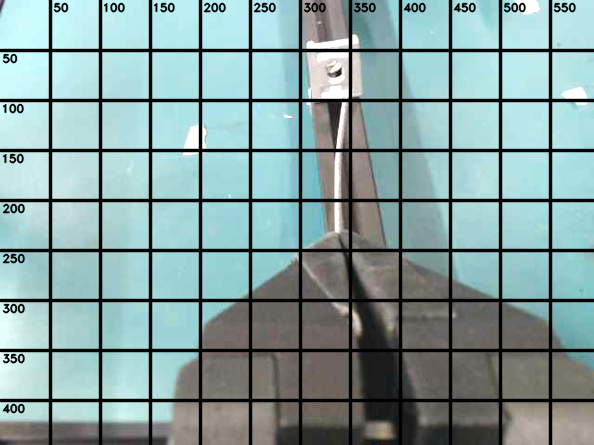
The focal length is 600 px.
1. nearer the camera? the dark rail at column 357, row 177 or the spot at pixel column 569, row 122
The dark rail at column 357, row 177
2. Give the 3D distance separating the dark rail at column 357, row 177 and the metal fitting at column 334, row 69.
Roughly 0.044 meters
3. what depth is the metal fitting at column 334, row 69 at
Roughly 0.228 meters
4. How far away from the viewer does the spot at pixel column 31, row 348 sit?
Roughly 0.238 meters
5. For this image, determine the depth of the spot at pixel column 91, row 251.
Roughly 0.261 meters
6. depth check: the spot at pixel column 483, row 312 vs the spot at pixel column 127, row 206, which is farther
The spot at pixel column 127, row 206
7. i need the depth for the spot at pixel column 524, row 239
Roughly 0.237 meters
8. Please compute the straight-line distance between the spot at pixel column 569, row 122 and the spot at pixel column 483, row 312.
Roughly 0.208 meters
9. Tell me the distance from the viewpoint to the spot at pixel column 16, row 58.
Roughly 0.348 meters
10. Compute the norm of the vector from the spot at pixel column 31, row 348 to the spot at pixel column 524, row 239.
Roughly 0.199 meters
